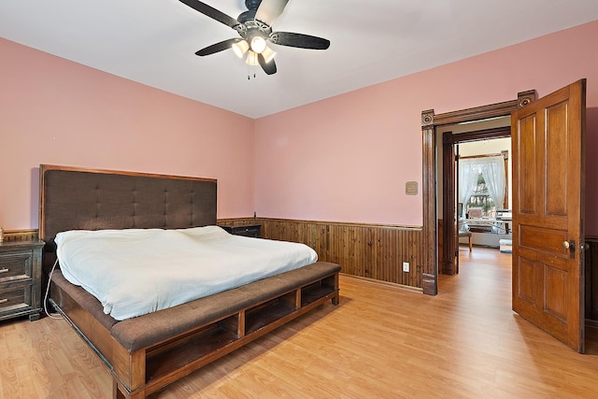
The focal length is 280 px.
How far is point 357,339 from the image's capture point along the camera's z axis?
7.68 ft

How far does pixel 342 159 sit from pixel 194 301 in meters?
3.04

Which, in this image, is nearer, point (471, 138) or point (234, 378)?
point (234, 378)

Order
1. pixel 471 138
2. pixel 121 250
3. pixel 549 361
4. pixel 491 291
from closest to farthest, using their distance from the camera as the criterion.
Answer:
1. pixel 549 361
2. pixel 121 250
3. pixel 491 291
4. pixel 471 138

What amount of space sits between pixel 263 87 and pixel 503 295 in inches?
165

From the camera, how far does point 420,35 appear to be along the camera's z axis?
9.14 feet

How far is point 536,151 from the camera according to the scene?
101 inches

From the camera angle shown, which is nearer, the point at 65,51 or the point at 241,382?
the point at 241,382

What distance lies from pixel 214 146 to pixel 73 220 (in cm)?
228

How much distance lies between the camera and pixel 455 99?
3.32m

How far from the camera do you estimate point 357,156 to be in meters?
4.12

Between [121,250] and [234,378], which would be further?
[121,250]

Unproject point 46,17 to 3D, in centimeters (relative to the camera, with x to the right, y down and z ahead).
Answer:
(-228, -164, 250)

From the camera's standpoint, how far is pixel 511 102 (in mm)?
2949

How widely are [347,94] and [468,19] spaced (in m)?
1.88

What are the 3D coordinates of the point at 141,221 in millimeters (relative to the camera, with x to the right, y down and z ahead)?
(-2083, 297, 3670)

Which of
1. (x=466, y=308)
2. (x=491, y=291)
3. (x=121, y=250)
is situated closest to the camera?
(x=121, y=250)

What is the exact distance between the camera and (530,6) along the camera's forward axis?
236cm

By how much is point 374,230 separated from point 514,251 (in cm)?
157

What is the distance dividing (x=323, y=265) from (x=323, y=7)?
96.9 inches

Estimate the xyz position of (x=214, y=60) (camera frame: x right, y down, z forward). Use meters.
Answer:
(-0.99, -1.63, 3.25)

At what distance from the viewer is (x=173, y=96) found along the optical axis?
13.8 feet

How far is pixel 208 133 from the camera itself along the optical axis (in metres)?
4.68
